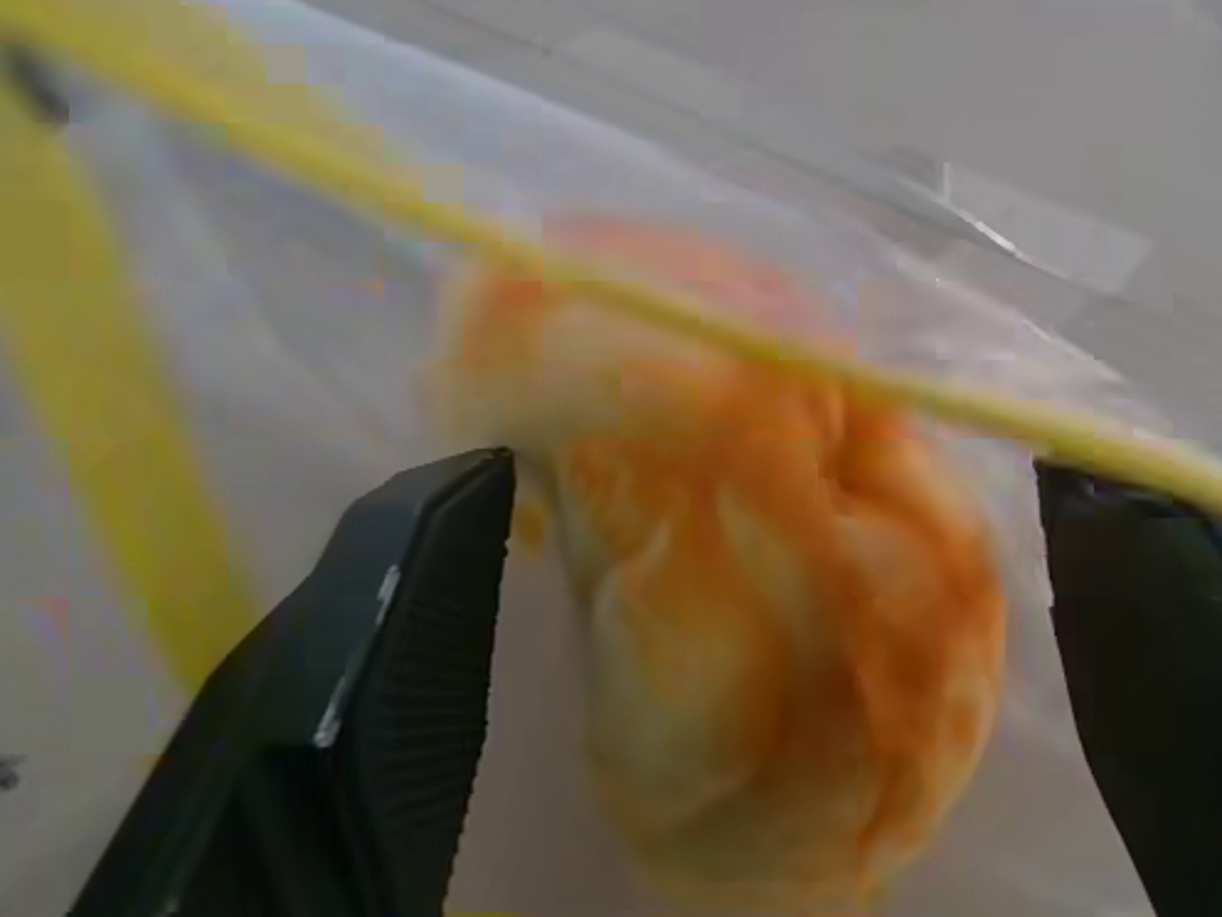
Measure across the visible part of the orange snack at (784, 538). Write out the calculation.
Actual size ≈ 3.8 cm
Opposite edges: (585, 622), (947, 471)
Size in pixels = sqrt((947 - 585)^2 + (622 - 471)^2) = 392 px
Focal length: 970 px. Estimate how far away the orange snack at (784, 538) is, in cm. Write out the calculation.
Distance = focal length * actual size / size in pixels = 970 * 3.8 / 392 = 9.4 cm
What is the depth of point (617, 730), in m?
0.090
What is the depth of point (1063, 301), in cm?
22.6
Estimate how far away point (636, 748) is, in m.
0.089
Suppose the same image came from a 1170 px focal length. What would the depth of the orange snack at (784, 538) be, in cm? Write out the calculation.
Distance = focal length * actual size / size in pixels = 1170 * 3.8 / 392 = 11.3 cm
